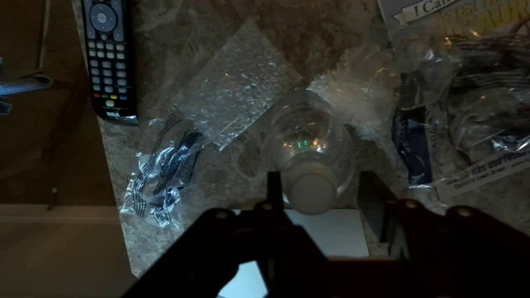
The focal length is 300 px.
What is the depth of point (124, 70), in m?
0.323
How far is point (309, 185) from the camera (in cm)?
16.4
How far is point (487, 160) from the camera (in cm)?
33.7
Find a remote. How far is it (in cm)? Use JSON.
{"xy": [109, 62], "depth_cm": 31.8}
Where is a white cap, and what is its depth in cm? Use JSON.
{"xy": [312, 193], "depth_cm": 16.4}
